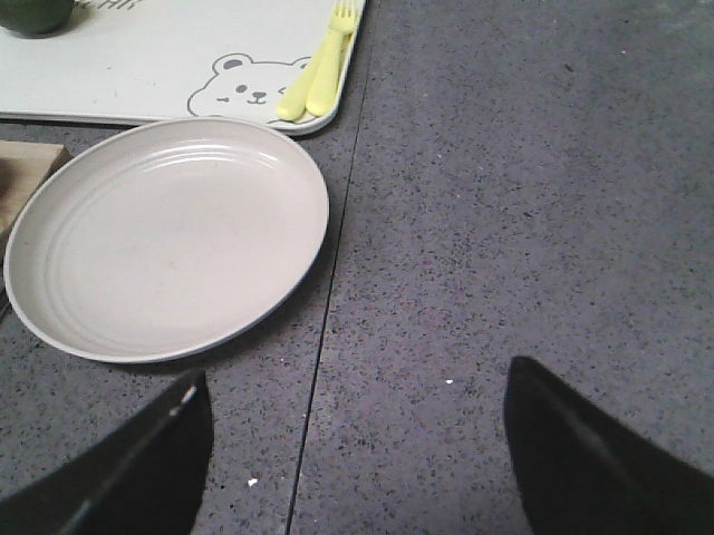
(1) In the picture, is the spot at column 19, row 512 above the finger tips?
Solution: no
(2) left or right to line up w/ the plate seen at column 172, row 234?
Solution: left
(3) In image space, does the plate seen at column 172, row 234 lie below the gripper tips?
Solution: no
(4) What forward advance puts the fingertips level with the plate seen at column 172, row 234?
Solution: 253mm
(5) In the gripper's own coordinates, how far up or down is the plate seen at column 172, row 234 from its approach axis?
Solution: down: 47mm
